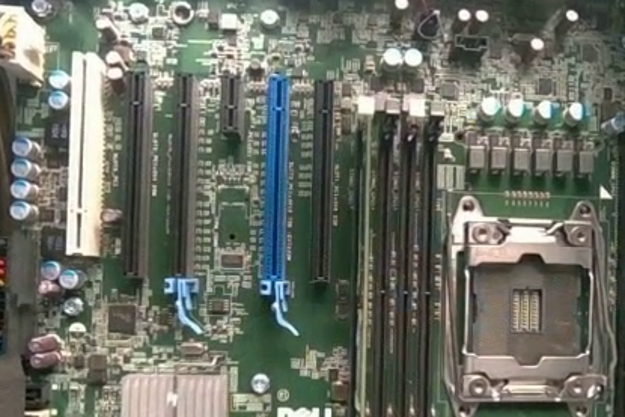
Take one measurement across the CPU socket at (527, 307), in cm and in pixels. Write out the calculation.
True size ≈ 8.5 cm
Endpoints: (527, 219), (527, 402)
Apparent size = 402 - 219 = 183 px
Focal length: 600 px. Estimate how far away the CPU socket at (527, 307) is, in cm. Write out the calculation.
Distance from the camera = focal length × true size / apparent size = 600 × 8.5 / 183 = 27.9 cm
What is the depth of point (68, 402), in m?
0.261
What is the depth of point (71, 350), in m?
0.261
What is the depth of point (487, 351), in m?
0.273
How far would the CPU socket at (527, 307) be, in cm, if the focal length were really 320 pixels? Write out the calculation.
Distance from the camera = focal length × true size / apparent size = 320 × 8.5 / 183 = 14.9 cm
